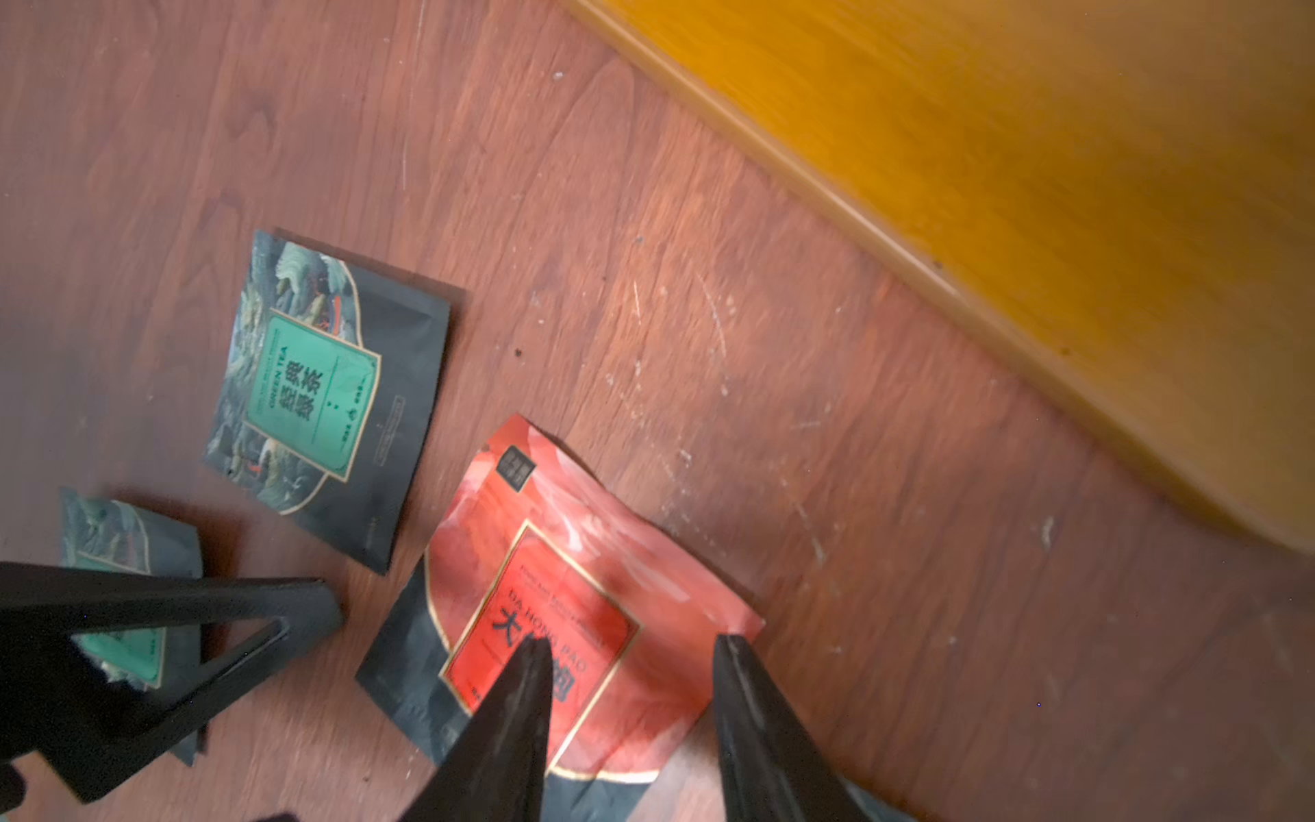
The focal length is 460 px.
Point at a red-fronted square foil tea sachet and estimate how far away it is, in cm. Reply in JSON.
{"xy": [545, 560], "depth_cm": 12.0}
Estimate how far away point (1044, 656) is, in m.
0.088
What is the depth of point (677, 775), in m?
0.109
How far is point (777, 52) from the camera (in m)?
0.098
